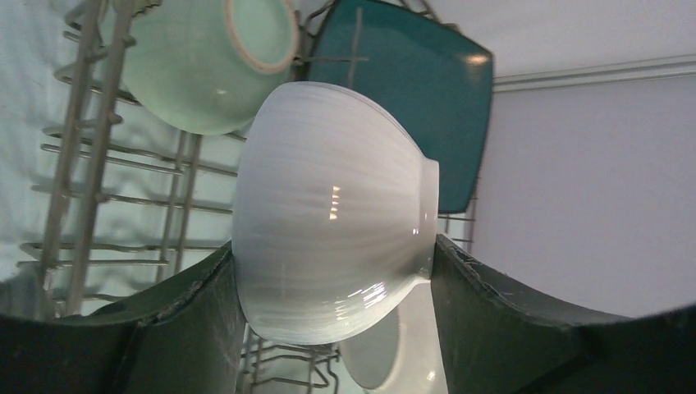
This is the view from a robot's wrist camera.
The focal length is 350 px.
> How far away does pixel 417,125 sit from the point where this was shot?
33.3 centimeters
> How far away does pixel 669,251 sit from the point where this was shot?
63.6 centimeters
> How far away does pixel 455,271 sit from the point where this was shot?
10.4 centimeters
